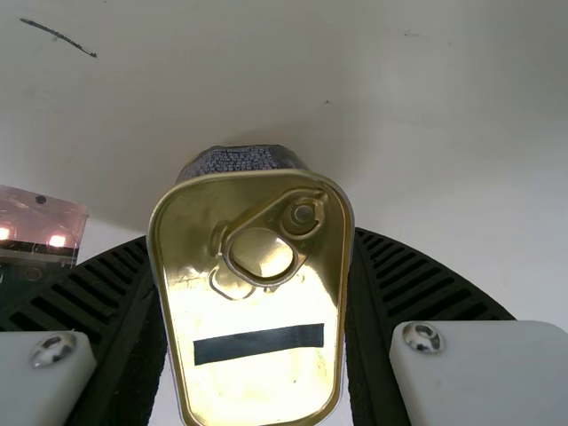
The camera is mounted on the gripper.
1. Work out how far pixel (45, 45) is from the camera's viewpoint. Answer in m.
Its depth is about 0.110 m.
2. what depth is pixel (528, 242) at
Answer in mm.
About 192 mm.
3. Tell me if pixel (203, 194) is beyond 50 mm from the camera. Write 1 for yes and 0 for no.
1
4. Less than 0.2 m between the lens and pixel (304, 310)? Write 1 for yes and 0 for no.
1
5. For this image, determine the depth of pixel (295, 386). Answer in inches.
It's 4.3 in away.
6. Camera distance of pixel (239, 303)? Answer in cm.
Roughly 10.1 cm.
